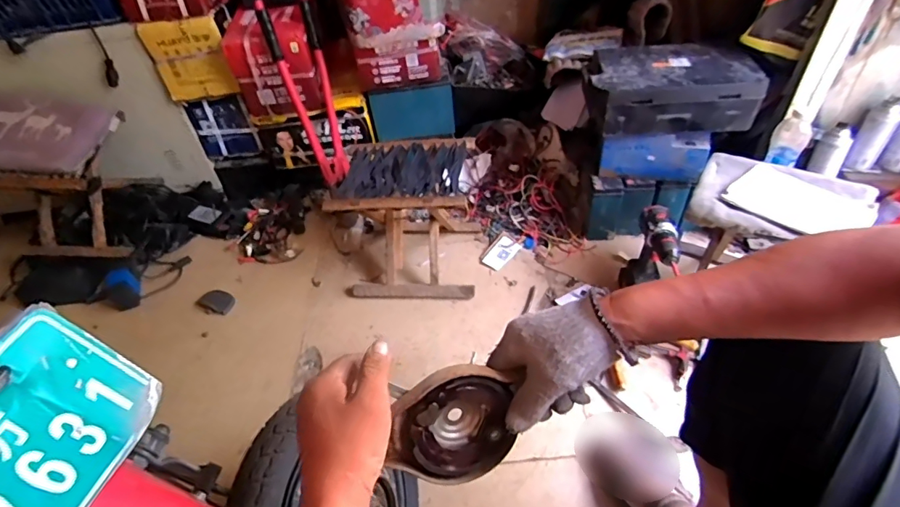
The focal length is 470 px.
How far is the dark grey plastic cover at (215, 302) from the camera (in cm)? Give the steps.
Edges: (200, 296), (233, 307)
True size ≈ 8.7 cm
Size in pixels = √((233 − 200)² + (307 − 296)²) = 35 px
Depth = focal length × true size / size in pixels = 470 × 8.7 / 35 = 116.8 cm
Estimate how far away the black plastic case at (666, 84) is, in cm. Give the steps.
Edges: (584, 91), (768, 86)
True size ≈ 42.6 cm
Size in pixels = √((768 − 584)² + (91 − 86)²) = 184 px
Depth = focal length × true size / size in pixels = 470 × 42.6 / 184 = 108.8 cm
